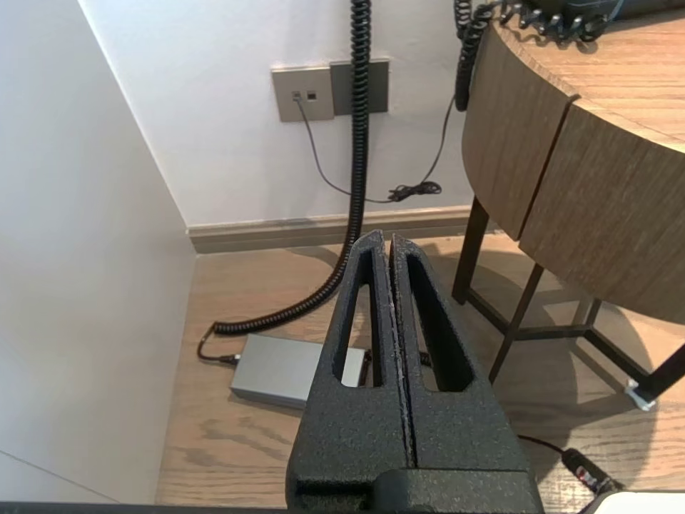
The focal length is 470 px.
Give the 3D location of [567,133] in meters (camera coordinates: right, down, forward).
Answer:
(0.154, -0.084, 0.310)

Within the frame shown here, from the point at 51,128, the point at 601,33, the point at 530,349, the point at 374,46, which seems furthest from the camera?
the point at 530,349

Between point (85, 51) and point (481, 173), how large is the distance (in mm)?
501

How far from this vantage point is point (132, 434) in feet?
2.050

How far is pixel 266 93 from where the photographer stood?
688mm

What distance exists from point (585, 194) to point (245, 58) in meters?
0.500

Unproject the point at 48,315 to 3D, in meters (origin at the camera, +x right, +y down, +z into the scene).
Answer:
(-0.300, 0.060, 0.472)

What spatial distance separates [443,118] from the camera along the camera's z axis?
73.7 centimetres

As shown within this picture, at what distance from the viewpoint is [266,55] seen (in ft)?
2.103

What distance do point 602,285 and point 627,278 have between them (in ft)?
0.078

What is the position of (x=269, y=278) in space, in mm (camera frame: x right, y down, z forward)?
(-141, 42, 904)

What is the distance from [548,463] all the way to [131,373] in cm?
61.6

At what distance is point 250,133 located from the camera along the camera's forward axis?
0.741 metres

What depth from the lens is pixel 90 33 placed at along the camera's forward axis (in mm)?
585

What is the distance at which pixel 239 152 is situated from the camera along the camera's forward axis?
77.1cm

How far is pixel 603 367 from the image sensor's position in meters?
0.760

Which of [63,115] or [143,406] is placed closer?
[63,115]

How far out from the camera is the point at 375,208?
88.8cm

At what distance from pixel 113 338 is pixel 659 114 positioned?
0.618 meters

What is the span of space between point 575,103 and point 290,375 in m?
0.553

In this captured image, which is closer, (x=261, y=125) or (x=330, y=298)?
(x=261, y=125)

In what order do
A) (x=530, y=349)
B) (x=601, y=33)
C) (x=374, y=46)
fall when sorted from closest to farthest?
(x=601, y=33) → (x=374, y=46) → (x=530, y=349)

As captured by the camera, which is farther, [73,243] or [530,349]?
[530,349]
